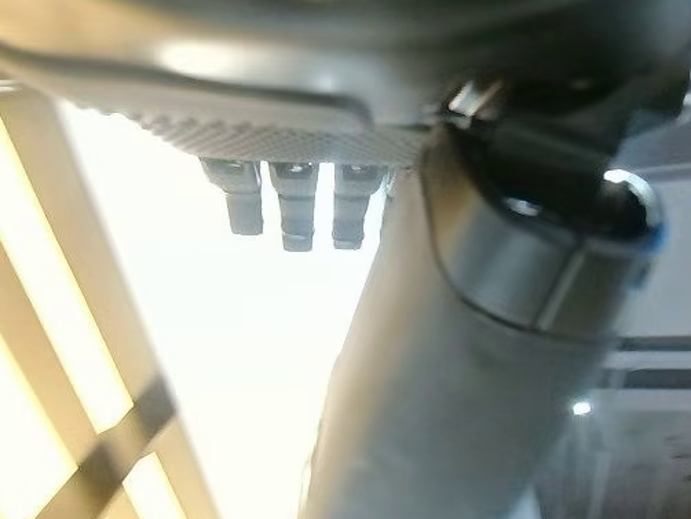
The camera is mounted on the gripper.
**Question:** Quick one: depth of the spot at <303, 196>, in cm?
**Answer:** 12.9 cm.

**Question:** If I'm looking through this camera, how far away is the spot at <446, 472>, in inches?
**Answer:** 2.6 in from the camera.

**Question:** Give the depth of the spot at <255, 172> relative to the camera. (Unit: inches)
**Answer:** Close to 4.7 in.

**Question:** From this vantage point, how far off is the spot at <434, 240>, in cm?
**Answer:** Its depth is about 5.4 cm.

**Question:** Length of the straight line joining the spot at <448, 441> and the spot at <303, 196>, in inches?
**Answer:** The distance is about 3.4 in.

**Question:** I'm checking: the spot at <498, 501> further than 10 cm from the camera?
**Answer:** no

